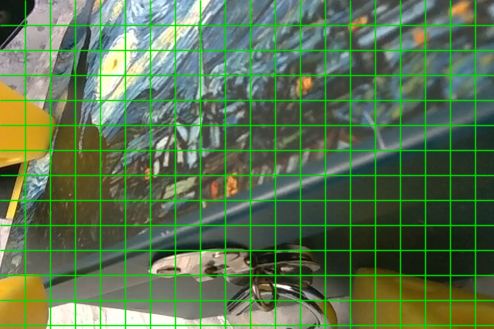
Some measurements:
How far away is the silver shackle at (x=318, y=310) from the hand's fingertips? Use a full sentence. The straight-line distance between the gripper tips and the silver shackle at (x=318, y=310) is 28 mm.
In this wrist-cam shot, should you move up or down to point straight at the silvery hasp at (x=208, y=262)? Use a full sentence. For the fingers to point right at the silvery hasp at (x=208, y=262), the wrist-cam view says move up.
